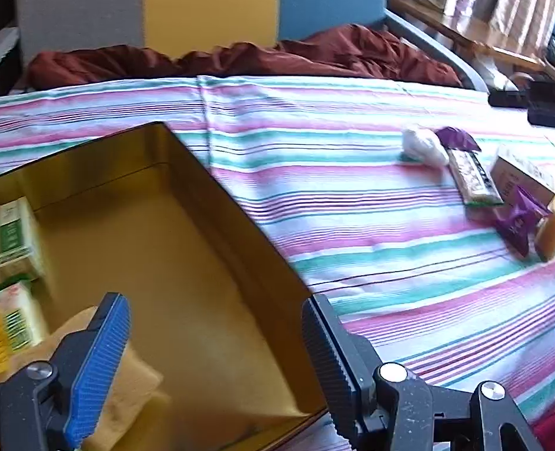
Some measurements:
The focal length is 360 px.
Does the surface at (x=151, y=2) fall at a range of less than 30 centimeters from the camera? No
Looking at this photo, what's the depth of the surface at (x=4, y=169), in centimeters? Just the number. 32.0
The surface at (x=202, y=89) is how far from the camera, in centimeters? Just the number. 46.6
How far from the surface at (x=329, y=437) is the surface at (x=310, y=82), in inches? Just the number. 18.9
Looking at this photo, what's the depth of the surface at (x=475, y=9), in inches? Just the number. 53.4
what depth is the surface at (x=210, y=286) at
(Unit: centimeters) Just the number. 27.0
